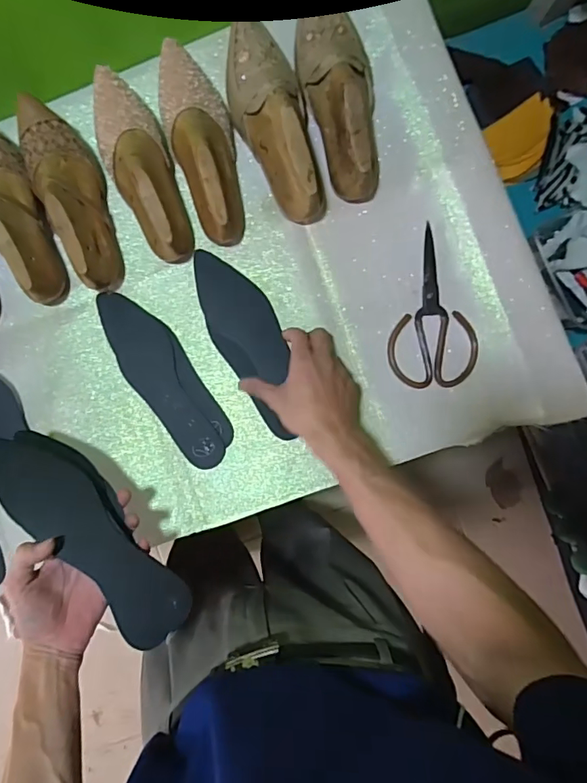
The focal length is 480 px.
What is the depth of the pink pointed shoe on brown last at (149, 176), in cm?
59.0
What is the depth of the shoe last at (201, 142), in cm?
58.5
